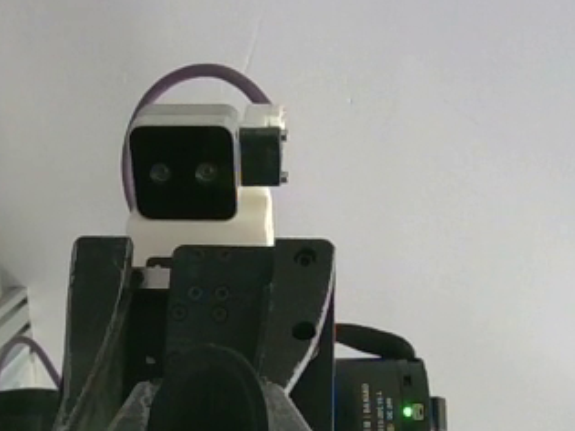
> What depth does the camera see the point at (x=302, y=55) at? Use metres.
0.818 metres
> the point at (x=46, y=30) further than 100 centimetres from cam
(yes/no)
No
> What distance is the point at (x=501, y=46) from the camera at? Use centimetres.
81.7 centimetres
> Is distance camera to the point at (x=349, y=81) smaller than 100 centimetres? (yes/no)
Yes
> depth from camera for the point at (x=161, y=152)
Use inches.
11.9 inches
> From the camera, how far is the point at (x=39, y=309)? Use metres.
0.873 metres
